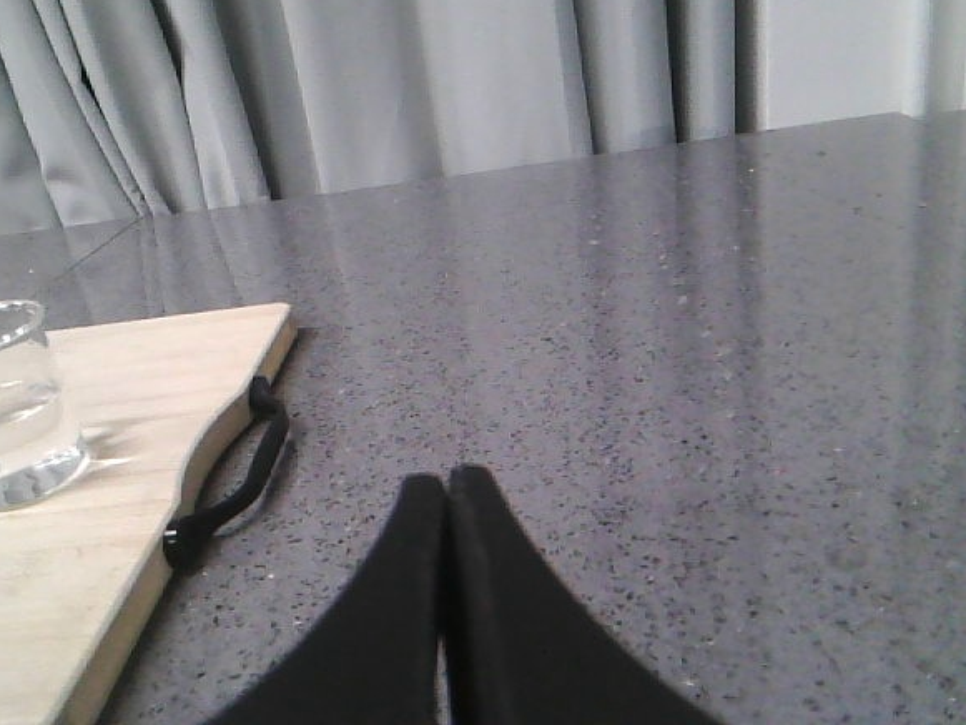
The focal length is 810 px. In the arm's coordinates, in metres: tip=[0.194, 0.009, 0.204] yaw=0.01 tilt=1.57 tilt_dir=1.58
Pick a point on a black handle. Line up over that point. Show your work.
Black handle: pixel (265, 453)
Going straight down, the gripper lands: below the picture
Gap right in the picture ≈ -0.085 m
Gap up in the picture ≈ 0.169 m
Picture right, in the arm's axes = (cos(yaw), sin(yaw)) = (cos(0.01), sin(0.01)) = (1.000, 0.010)
Picture up, in the arm's axes = (-sin(yaw), cos(yaw)) = (-0.010, 1.000)
Move = gap right × picture right + gap up × picture up = -0.085 × (1.000, 0.010) + 0.169 × (-0.010, 1.000) = (-0.087, 0.168) m
Goal = tip + move = (0.194, 0.009) + (-0.087, 0.168) = (0.107, 0.177) m
Length of the move = √((-0.087)² + 0.168²) = 0.189 m
Lined up already (within 0.02 m)? 0.189 ≥ 0.02, so no
